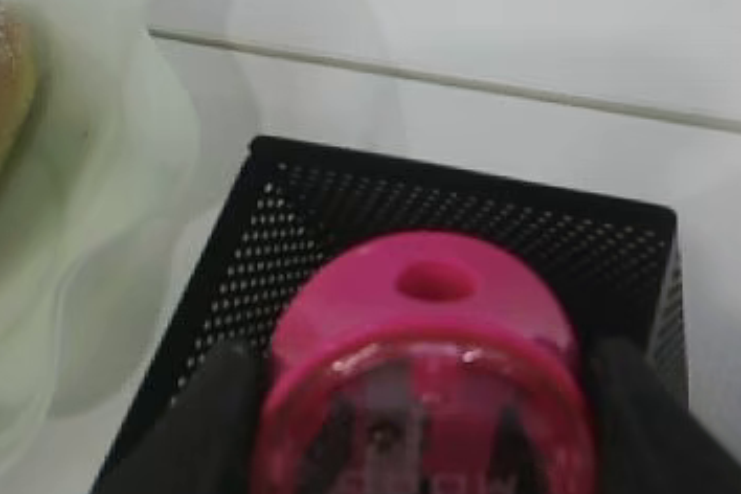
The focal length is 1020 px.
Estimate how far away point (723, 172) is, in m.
0.272
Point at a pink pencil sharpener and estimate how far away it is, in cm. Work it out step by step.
Pixel: (425, 467)
Endpoints: (262, 419), (587, 419)
Span in pixels = 587 - 262 = 325 px
Actual span ≈ 3.2 cm
Distance = focal length * actual span / span in pixels = 1020 * 3.2 / 325 = 10.0 cm
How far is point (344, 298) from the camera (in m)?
0.110
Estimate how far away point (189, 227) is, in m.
0.302
